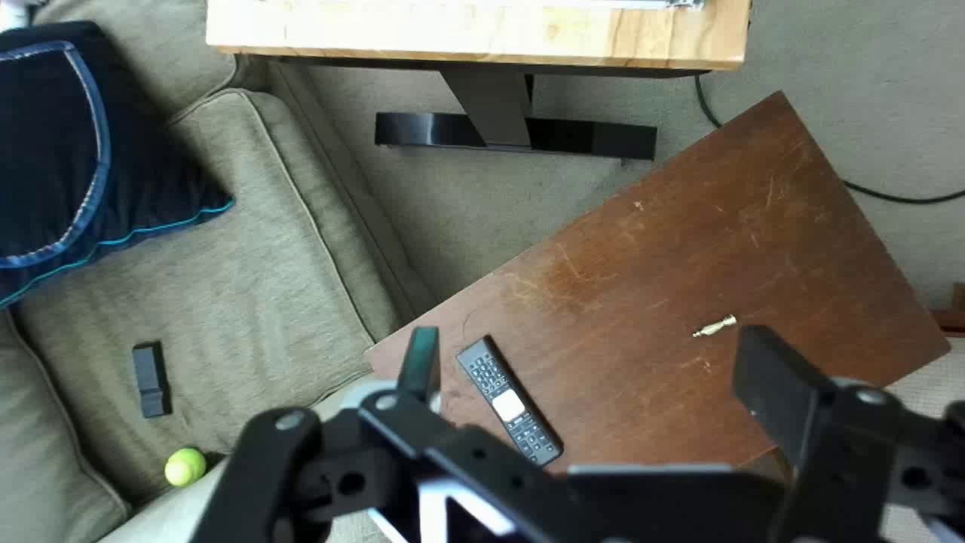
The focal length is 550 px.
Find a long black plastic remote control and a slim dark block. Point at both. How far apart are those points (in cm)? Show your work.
Long black plastic remote control: at (509, 407), depth ≈ 74.5 cm
Slim dark block: at (151, 379), depth ≈ 95.0 cm
Offset across the image ≈ 60.6 cm
Depth offset = 95.0 − 74.5 = 20.5 cm
Distance = √(offset across the image² + depth offset²) = √(60.6² + 20.5²) = 64.0 cm
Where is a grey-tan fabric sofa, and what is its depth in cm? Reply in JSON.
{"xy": [225, 279], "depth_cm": 94.1}
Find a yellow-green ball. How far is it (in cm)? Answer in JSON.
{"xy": [185, 467], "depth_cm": 93.1}
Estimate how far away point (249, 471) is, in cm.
9.4
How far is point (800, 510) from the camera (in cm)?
7.6
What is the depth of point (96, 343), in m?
0.965
